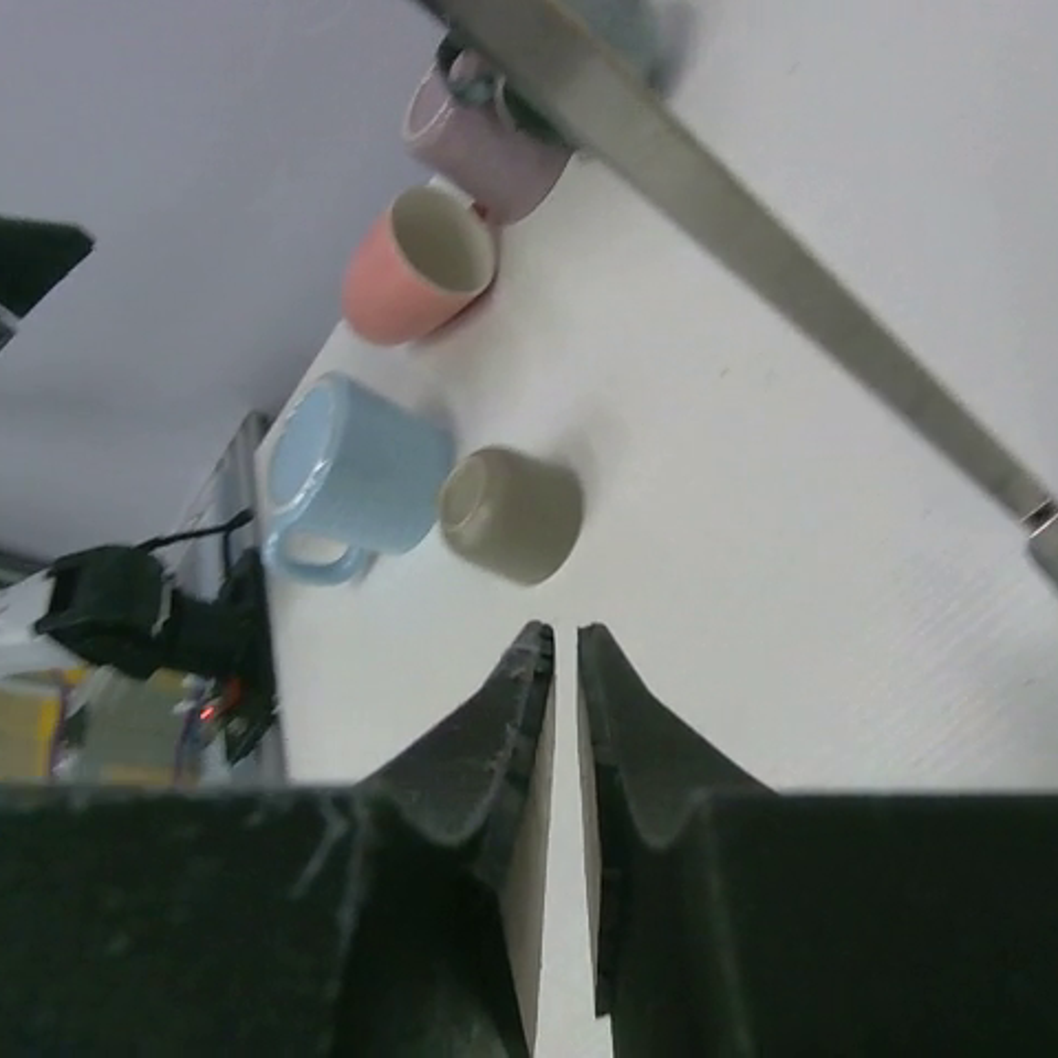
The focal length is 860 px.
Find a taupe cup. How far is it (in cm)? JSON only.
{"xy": [510, 505], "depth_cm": 41.5}
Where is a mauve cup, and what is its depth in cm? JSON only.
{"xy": [510, 170], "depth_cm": 55.9}
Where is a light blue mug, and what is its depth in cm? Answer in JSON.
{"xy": [358, 468], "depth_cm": 50.4}
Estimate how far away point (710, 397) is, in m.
0.40
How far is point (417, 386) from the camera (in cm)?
63.1
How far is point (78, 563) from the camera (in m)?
0.62
